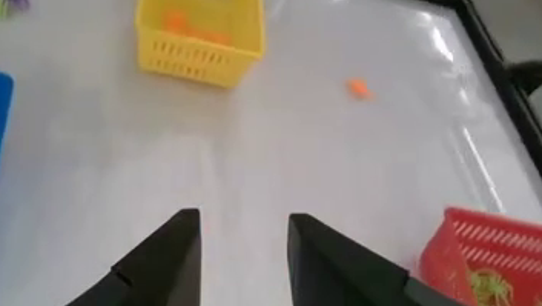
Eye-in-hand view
1. How far is the surface at (123,33) from where the picture was taken, in cm?
About 46.3 cm
2. Is the surface at (363,86) less than 30 cm from the camera?
No
3. What's the camera depth reading for the surface at (309,180), in cm?
About 43.9 cm
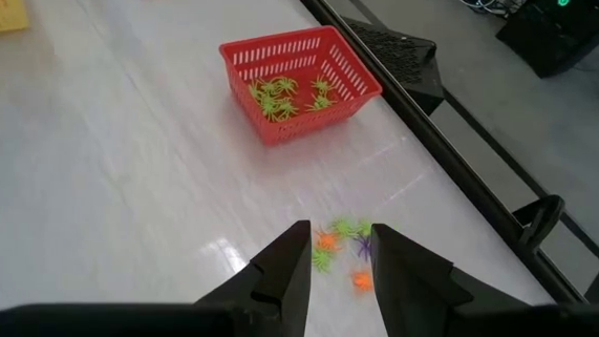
4. How far is the surface at (318,301) from where the picture was taken, in cm?
About 30.2 cm
5. Is the surface at (232,48) less than 50 cm from the camera?
Yes
6. What's the camera depth reading for the surface at (474,97), in cm?
About 190.8 cm
